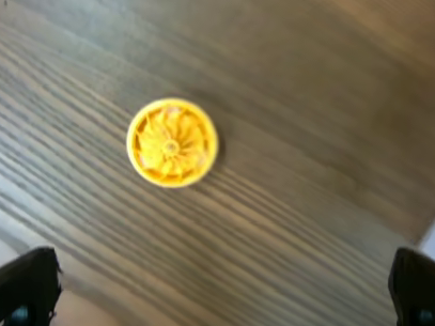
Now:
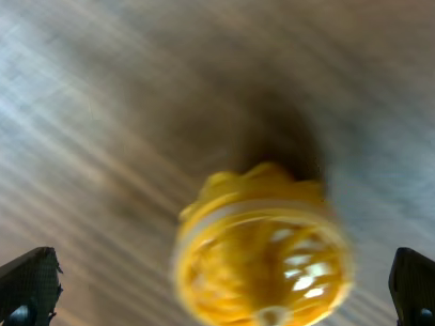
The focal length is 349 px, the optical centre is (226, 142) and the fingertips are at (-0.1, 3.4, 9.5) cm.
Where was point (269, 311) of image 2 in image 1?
[171, 143]
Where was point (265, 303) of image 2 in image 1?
[171, 139]
